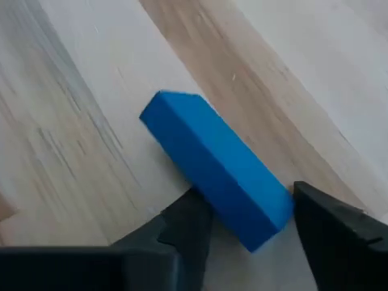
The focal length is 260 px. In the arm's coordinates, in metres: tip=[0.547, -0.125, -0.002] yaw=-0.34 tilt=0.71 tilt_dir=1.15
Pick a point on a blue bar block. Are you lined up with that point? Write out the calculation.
Blue bar block: pixel (212, 174)
Going straight down, the gripper lands at: (254, 192)
Gap right in the image ≈ -0.017 m
Gap up in the image ≈ 0.000 m
Image right, in the arm's axes = (cos(yaw), sin(yaw)) = (cos(-0.34), sin(-0.34)) = (0.943, -0.333)
Image up, in the arm's axes = (-sin(yaw), cos(yaw)) = (0.333, 0.943)
Move = gap right × image right + gap up × image up = -0.017 × (0.943, -0.333) + 0.000 × (0.333, 0.943) = (-0.016, 0.006) m
Target = tip + move = (0.547, -0.125) + (-0.016, 0.006) = (0.531, -0.119) m
Distance to move = √((-0.016)² + 0.006²) = 0.017 m
Lined up (within 0.02 m)? 0.017 < 0.02, so yes
